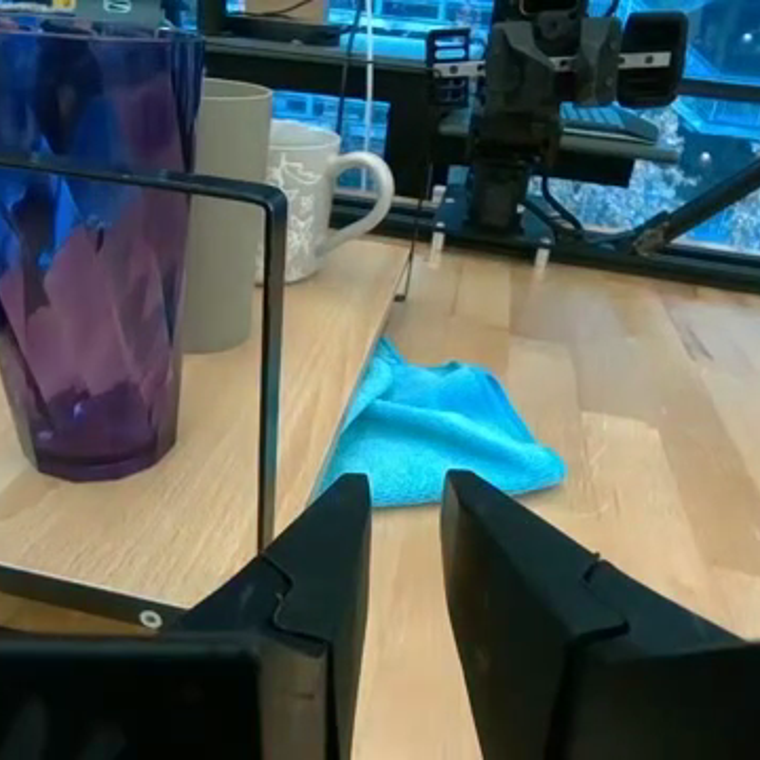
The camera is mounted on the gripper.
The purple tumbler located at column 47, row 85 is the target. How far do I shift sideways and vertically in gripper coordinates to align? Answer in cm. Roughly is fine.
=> The in-plane displacement from the gripper axis to the purple tumbler located at column 47, row 85 amounts to 9 cm to the left and 7 cm up.
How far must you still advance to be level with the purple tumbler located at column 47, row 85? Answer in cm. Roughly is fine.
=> 10 cm along the approach axis.
